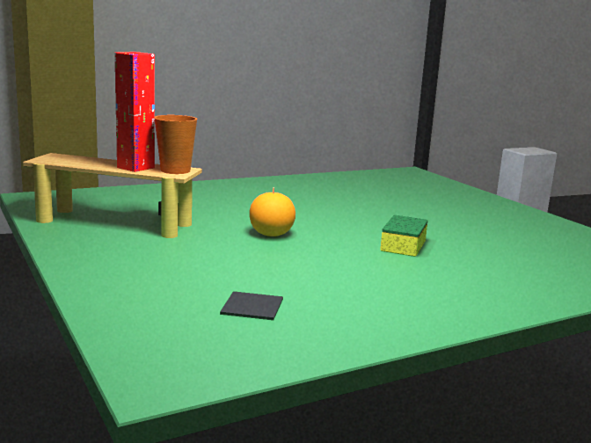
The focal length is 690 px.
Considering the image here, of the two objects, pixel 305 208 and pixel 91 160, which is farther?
pixel 305 208

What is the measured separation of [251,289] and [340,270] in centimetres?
15.7

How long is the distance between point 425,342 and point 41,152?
6.694ft

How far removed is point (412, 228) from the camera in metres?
1.12

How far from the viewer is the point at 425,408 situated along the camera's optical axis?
1830 mm

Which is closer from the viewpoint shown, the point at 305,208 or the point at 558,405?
the point at 305,208

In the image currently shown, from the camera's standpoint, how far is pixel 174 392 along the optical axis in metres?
0.68

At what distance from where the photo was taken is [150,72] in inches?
43.57

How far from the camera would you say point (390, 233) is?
3.633 feet

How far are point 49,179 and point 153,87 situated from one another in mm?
234

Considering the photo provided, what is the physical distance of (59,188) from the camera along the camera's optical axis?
1219 millimetres

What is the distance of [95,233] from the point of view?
113.3 cm

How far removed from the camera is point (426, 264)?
1.07 metres

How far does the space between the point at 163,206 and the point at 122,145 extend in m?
0.12

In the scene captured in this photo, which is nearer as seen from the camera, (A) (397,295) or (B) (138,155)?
(A) (397,295)

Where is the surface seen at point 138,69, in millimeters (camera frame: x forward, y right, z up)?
(1084, -244, 236)

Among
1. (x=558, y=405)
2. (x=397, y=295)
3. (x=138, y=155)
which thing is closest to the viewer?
(x=397, y=295)

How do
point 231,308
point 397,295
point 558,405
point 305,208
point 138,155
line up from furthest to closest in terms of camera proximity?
point 558,405
point 305,208
point 138,155
point 397,295
point 231,308

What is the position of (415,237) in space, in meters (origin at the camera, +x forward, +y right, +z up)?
(1.095, 0.192, -0.026)

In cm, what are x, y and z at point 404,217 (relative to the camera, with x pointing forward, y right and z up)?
(117.9, 18.8, 0.7)

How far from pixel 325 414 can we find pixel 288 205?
0.83 meters

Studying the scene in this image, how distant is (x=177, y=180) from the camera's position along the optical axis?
110.3cm

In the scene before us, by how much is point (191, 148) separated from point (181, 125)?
46 millimetres
